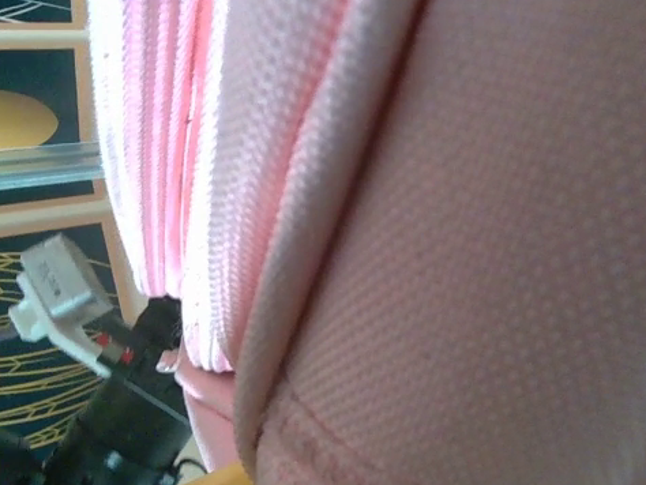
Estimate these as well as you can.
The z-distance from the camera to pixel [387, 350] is 5 cm.
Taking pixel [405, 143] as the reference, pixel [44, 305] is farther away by 23 cm.
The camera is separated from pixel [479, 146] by 4 cm.
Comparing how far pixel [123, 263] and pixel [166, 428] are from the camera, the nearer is pixel [166, 428].
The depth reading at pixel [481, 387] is 5 cm.
